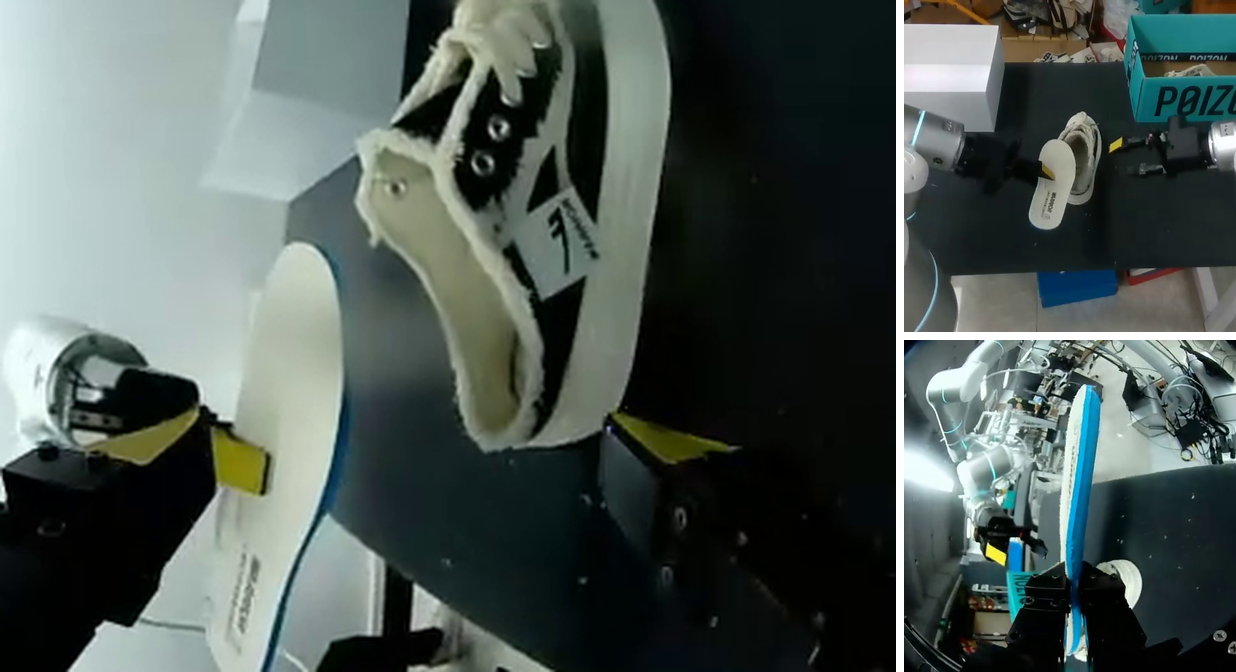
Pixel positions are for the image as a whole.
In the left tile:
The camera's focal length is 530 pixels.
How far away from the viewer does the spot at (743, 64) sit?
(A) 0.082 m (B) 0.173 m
B

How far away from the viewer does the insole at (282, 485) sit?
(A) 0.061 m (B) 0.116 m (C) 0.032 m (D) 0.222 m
D

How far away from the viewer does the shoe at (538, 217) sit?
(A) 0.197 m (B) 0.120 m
A

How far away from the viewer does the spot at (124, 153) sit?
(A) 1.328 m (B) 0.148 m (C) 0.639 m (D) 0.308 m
A

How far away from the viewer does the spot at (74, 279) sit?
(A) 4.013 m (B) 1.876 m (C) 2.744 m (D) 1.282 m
D

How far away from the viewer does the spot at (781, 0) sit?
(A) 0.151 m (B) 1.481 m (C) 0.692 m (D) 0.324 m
A

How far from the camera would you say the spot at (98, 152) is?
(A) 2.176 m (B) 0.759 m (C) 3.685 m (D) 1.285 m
D

